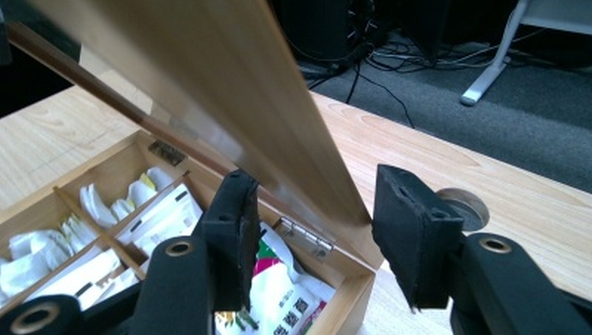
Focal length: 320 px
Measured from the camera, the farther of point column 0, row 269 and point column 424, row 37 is point column 424, row 37.
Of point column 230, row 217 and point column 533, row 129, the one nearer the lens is point column 230, row 217.
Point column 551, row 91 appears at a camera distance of 1.5 m.
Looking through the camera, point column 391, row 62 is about 1.8 m away.
